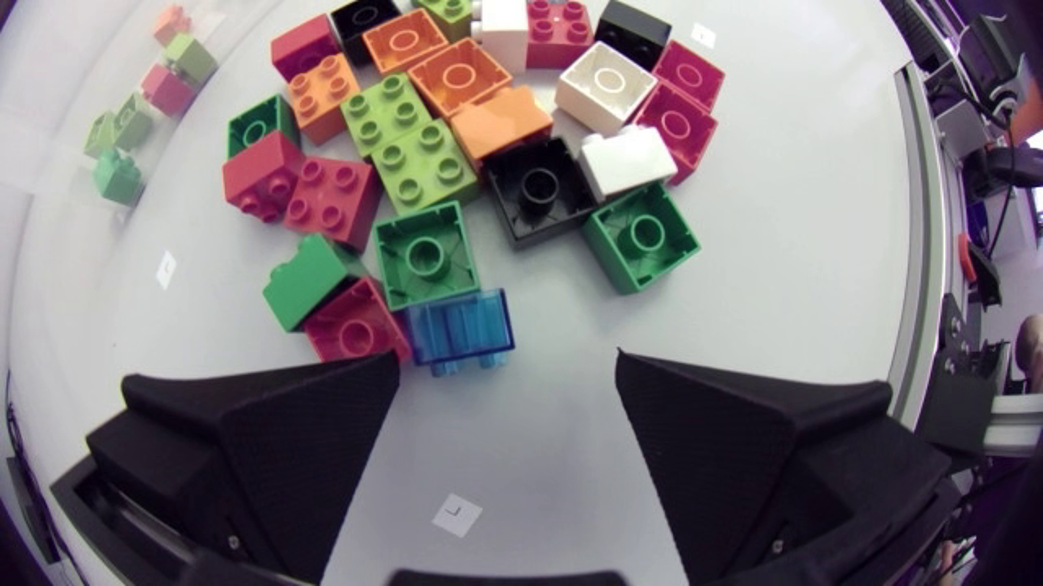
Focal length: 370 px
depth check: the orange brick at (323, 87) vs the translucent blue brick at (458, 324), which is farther the orange brick
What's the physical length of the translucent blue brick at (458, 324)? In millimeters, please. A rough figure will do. 30 millimetres
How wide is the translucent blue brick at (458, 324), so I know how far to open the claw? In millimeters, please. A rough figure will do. 19 millimetres
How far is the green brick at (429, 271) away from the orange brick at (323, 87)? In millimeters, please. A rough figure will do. 101 millimetres
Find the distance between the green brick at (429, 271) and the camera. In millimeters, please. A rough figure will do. 120 millimetres
